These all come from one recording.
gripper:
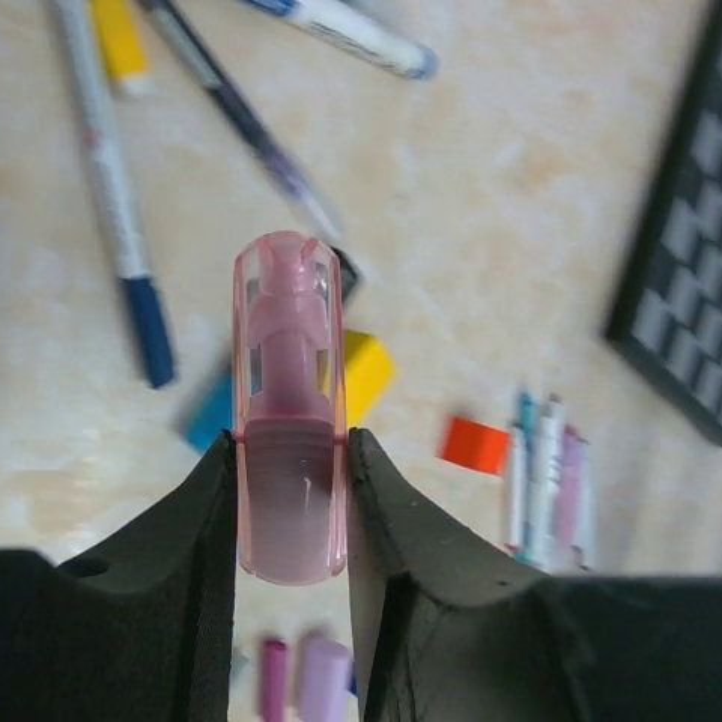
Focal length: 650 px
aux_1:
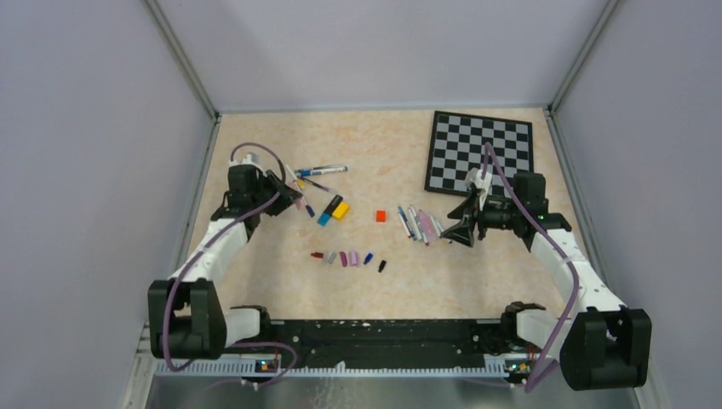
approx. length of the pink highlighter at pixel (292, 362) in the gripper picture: 7.7 centimetres
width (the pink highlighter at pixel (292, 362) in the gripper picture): 2.3 centimetres
